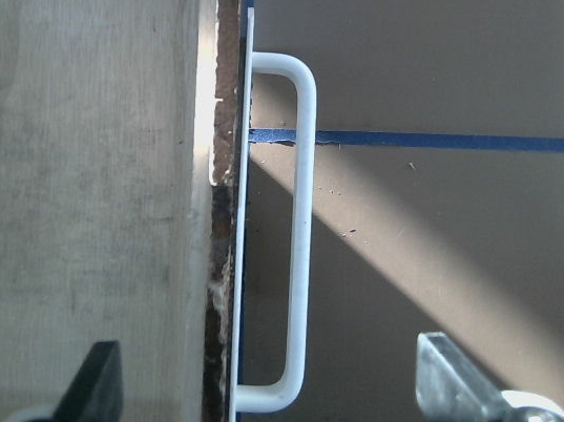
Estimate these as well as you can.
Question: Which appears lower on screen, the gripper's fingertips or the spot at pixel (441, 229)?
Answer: the gripper's fingertips

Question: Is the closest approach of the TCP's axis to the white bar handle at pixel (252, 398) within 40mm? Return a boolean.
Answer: false

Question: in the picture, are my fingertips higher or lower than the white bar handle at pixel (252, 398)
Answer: higher

